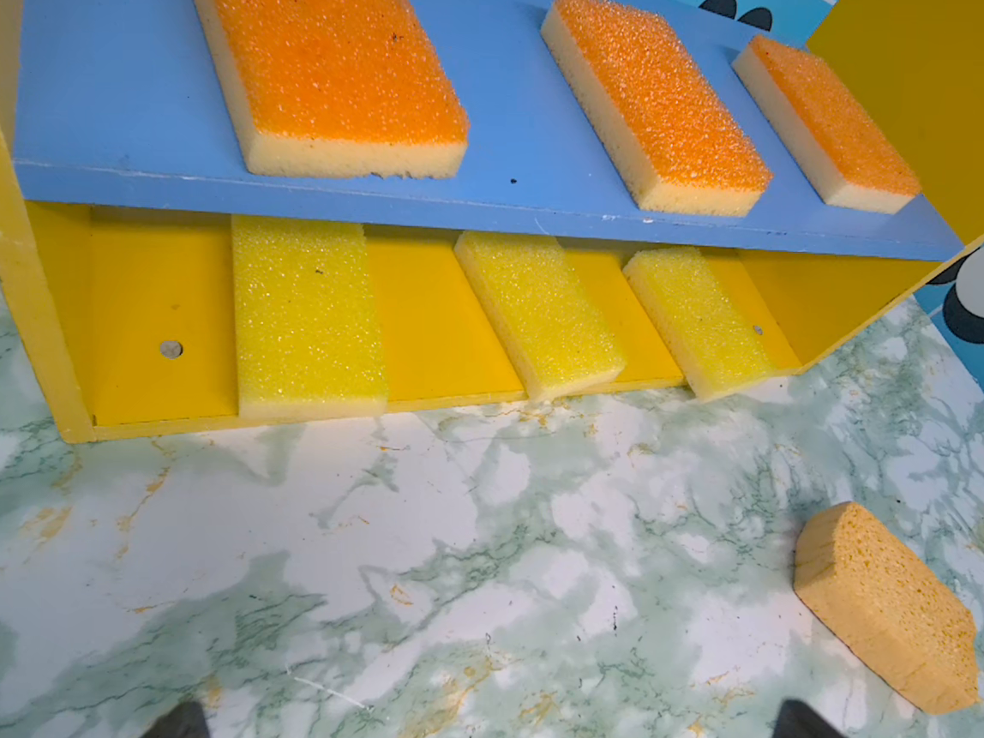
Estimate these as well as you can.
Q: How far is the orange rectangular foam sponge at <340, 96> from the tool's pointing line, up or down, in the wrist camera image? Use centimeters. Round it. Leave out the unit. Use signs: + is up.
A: 9
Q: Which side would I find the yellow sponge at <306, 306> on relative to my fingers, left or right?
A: left
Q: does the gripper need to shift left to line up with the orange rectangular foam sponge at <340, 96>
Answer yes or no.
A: Yes
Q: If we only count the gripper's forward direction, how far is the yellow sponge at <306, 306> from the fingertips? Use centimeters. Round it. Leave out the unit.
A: 22
